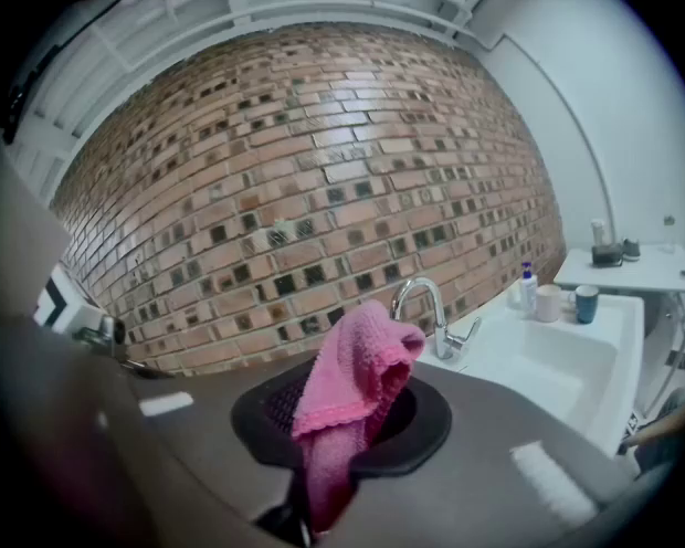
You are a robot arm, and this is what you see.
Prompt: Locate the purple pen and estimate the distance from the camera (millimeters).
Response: no purple pen visible

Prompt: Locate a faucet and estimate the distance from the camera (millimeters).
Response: (442, 340), 381 millimetres

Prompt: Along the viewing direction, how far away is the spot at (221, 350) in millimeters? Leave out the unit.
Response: 386

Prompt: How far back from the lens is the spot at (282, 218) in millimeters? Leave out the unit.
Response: 387

